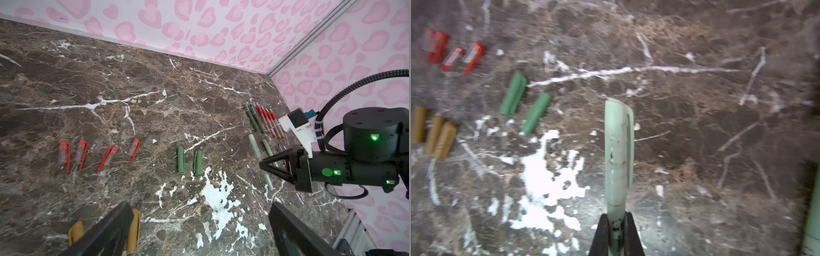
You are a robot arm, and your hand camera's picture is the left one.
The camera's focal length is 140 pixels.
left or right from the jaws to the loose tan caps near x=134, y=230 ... left
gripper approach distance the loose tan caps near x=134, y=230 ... 0.080 m
